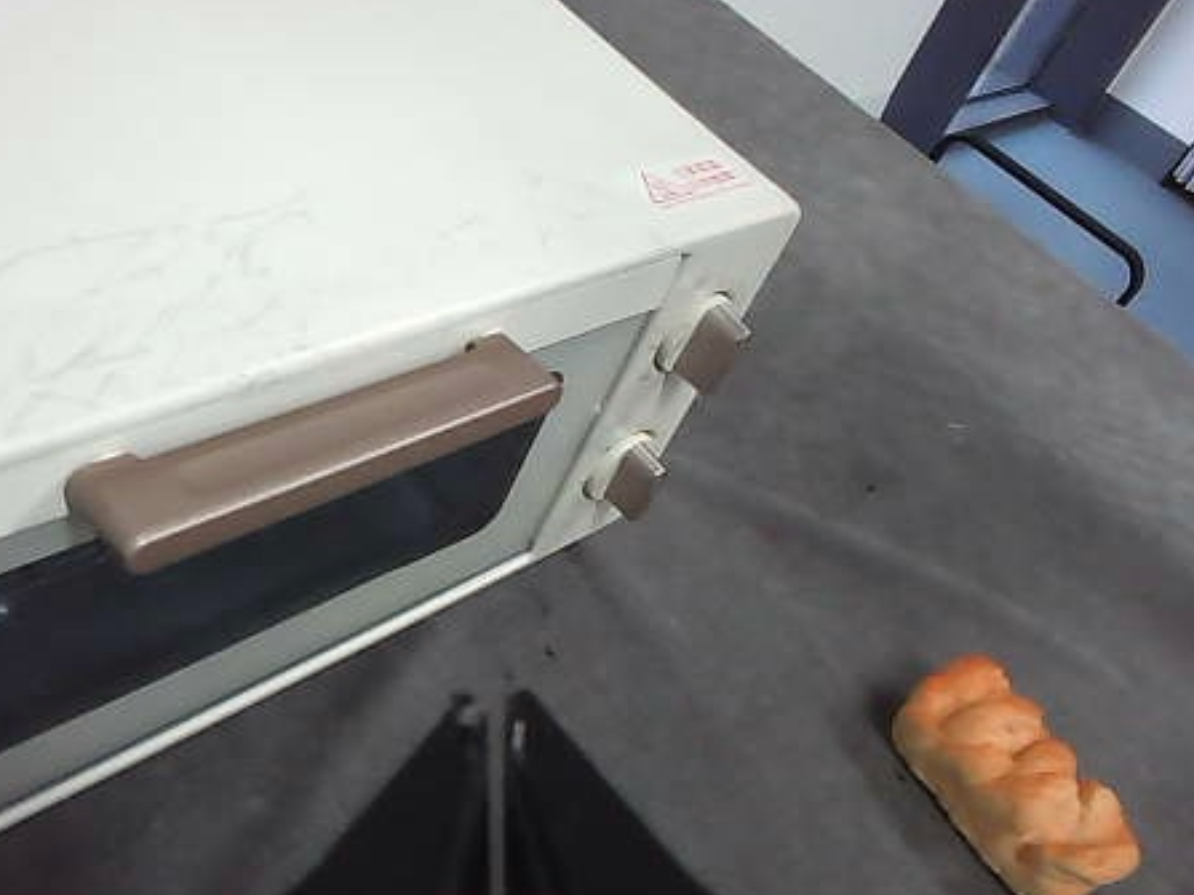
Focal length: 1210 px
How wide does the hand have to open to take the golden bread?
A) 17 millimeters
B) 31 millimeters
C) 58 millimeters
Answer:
C
